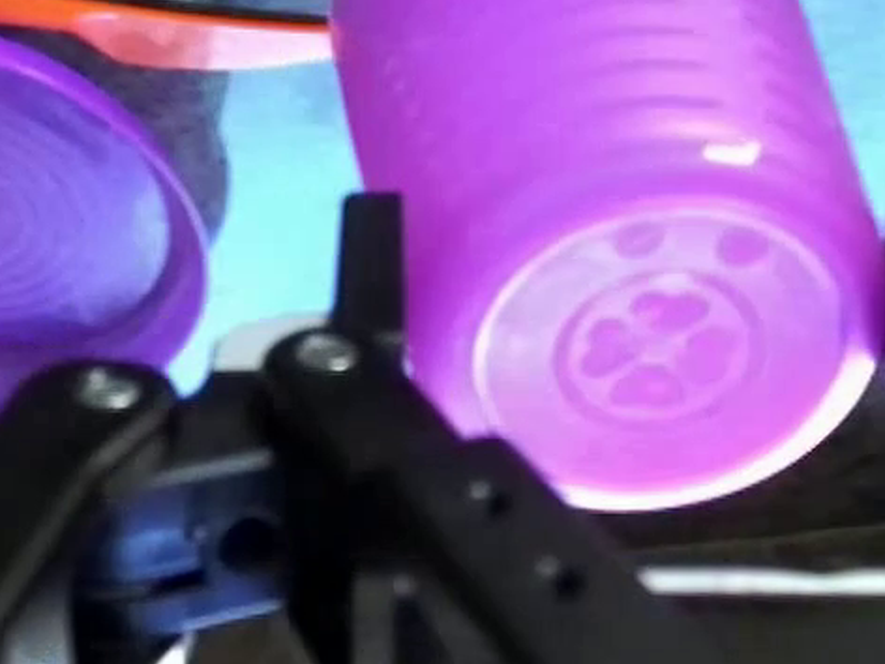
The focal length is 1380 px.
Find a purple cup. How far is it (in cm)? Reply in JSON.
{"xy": [591, 111], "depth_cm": 14.8}
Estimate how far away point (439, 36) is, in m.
0.17
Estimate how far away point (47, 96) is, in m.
0.43
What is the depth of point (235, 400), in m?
0.12
